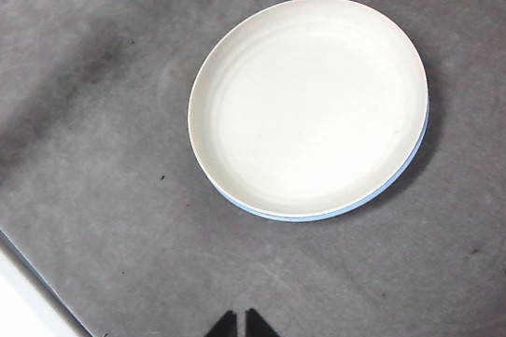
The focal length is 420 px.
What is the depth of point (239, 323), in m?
0.348
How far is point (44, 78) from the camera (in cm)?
50.6
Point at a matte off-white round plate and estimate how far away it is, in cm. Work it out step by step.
Location: (309, 105)
Edges: (189, 110), (427, 110)
Apparent size = 427 − 189 = 238 px
Actual size ≈ 20.7 cm
Distance = focal length × actual size / apparent size = 420 × 20.7 / 238 = 36.5 cm
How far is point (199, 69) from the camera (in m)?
0.445
